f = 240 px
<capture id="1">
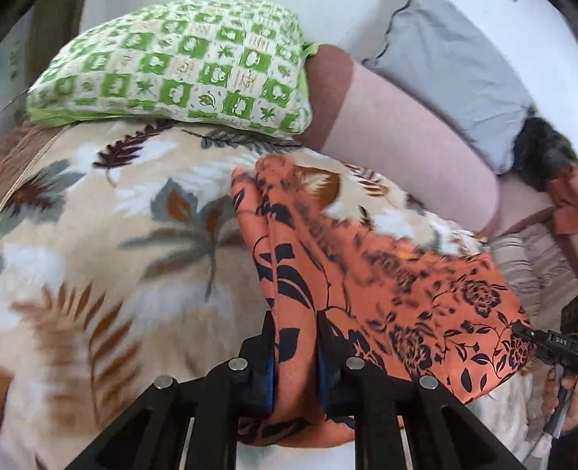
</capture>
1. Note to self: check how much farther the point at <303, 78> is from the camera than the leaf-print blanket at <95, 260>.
23.2cm
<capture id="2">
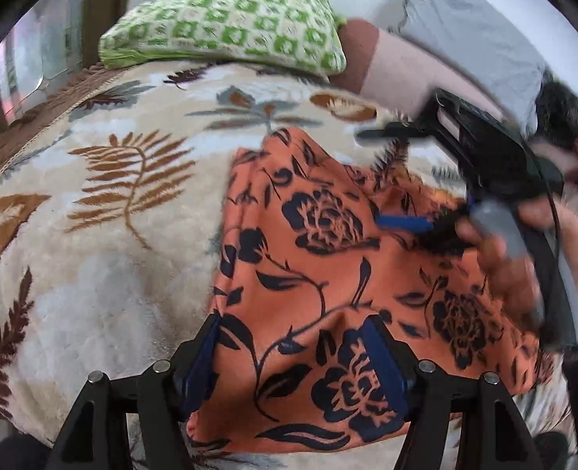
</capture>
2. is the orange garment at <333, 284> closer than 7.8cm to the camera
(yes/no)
no
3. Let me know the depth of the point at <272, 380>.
9.7cm
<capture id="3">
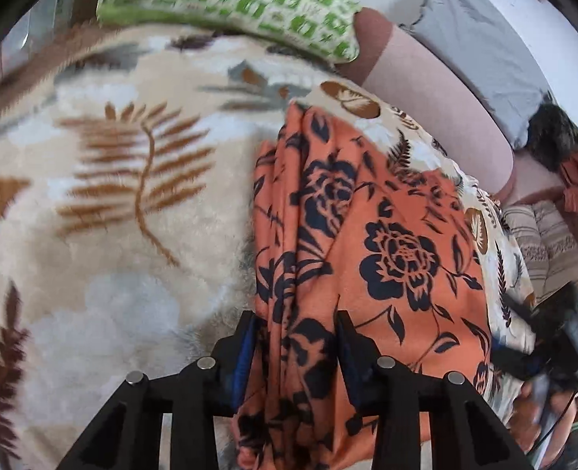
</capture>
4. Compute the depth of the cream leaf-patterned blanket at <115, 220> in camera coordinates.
11.7cm
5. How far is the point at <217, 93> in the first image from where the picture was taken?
29.2cm
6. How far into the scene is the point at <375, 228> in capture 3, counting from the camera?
14.9cm
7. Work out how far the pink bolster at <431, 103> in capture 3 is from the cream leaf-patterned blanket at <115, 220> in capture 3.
68.2cm
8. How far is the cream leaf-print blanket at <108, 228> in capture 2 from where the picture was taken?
14.0cm
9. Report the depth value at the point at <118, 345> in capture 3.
8.8cm
